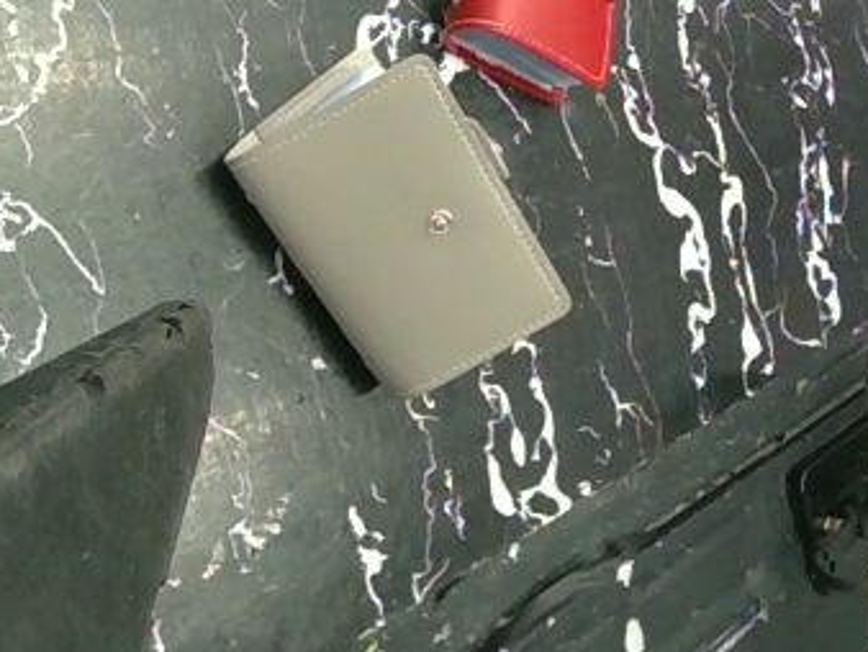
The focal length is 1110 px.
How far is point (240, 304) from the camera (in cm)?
37.3
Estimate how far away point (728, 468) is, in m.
0.542
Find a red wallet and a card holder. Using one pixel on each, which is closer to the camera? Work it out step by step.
Red wallet: pixel (530, 32), depth ~ 43.5 cm
Card holder: pixel (365, 165), depth ~ 36.6 cm
Comparison: 36.6 < 43.5
Closer: card holder
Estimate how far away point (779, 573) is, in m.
0.559
